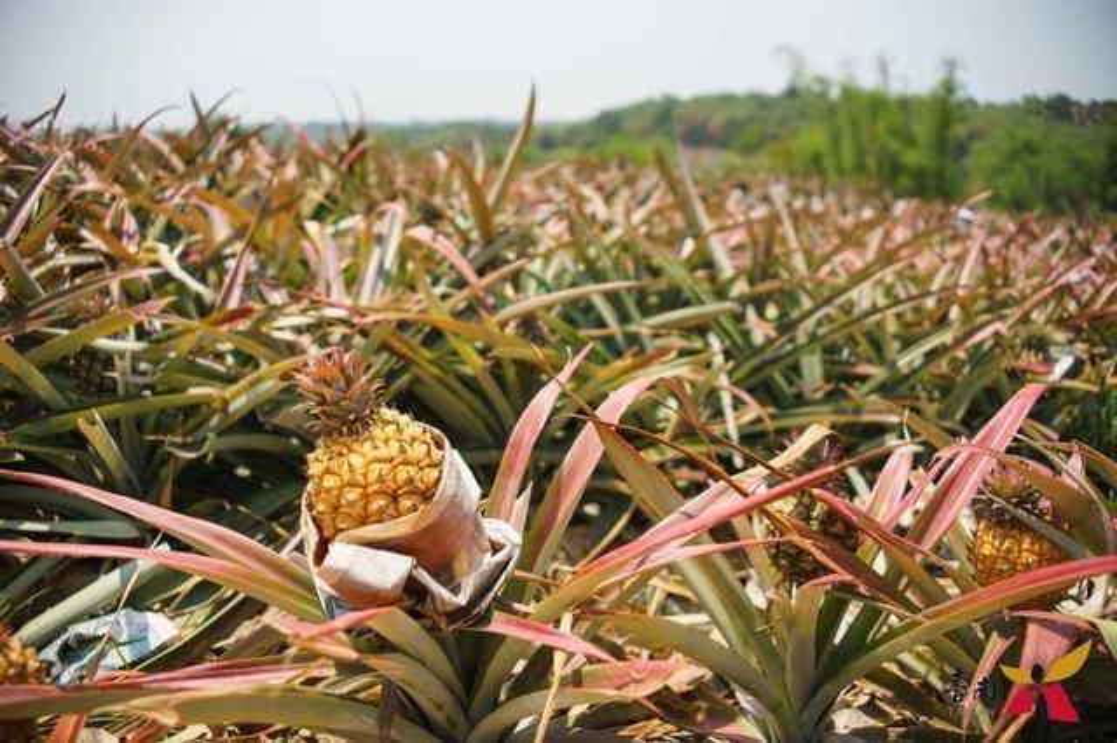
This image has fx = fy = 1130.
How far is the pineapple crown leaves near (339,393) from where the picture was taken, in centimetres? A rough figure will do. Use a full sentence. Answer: Relative to the camera, the pineapple crown leaves near (339,393) sits at a depth of 107 centimetres.
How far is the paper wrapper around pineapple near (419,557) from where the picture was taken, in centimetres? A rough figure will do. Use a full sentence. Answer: Relative to the camera, the paper wrapper around pineapple near (419,557) sits at a depth of 110 centimetres.
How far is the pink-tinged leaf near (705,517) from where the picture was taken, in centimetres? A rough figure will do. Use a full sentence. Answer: Relative to the camera, the pink-tinged leaf near (705,517) sits at a depth of 108 centimetres.
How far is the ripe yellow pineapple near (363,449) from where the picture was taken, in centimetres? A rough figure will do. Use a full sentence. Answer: Relative to the camera, the ripe yellow pineapple near (363,449) sits at a depth of 107 centimetres.
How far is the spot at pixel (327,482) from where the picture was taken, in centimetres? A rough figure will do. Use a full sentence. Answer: Relative to the camera, the spot at pixel (327,482) sits at a depth of 108 centimetres.
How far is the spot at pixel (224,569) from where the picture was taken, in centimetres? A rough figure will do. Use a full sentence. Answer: Relative to the camera, the spot at pixel (224,569) sits at a depth of 111 centimetres.
